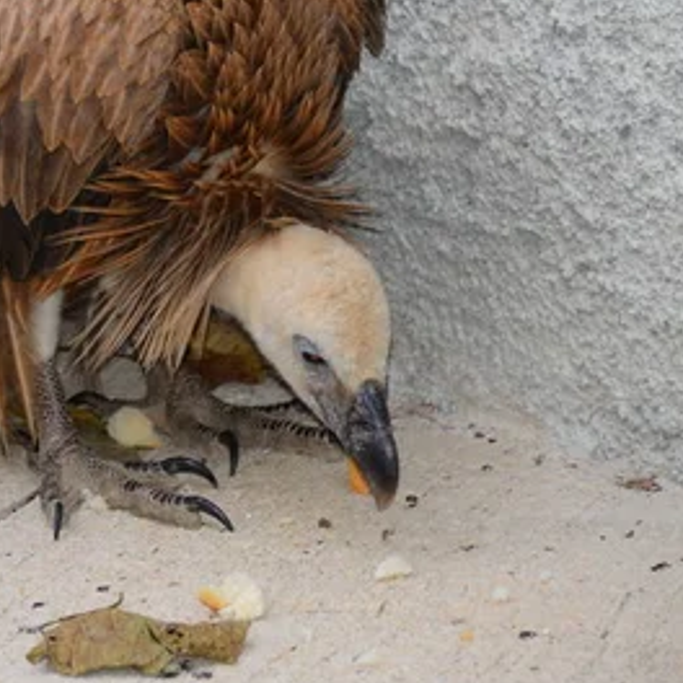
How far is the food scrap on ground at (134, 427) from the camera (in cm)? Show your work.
Edge pixels: (106, 427), (156, 427)
Actual size ≈ 10.2 cm
Size in pixels = 156 − 106 = 50 px
Focal length ≈ 2110 px
Depth = focal length × actual size ÷ size in pixels = 2110 × 10.2 ÷ 50 = 430.4 cm
